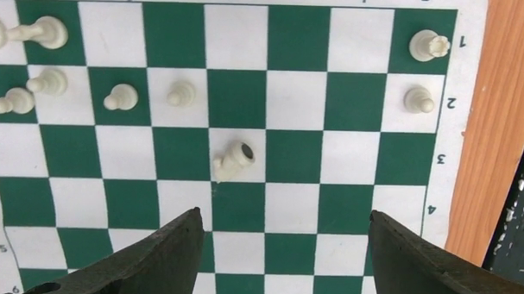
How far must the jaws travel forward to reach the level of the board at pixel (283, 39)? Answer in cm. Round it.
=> 12 cm
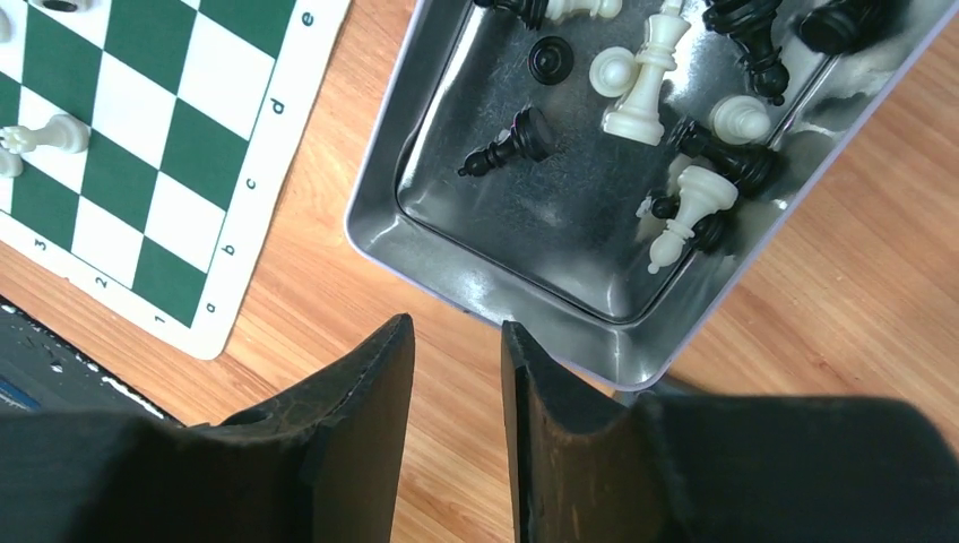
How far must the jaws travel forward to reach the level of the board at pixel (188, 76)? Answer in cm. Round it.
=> 11 cm
